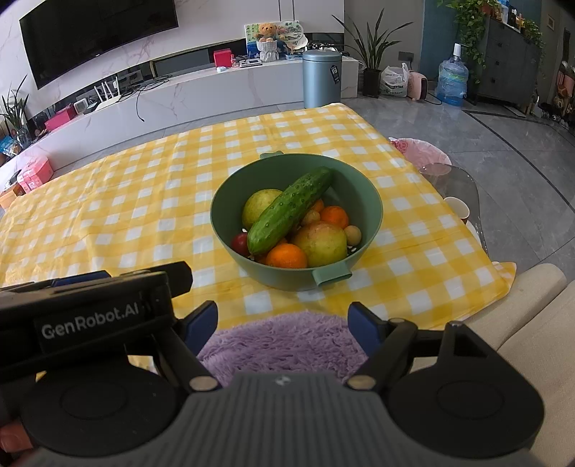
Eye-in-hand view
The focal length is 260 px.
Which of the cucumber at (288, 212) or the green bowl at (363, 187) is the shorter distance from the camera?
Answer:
cucumber
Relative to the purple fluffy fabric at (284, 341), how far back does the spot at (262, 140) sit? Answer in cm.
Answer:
37.8
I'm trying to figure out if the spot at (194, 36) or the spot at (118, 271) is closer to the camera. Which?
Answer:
spot at (118, 271)
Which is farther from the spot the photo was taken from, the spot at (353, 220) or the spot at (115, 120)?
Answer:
spot at (115, 120)
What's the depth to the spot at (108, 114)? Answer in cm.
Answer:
140.6
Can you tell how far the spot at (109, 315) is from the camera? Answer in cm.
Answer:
6.9
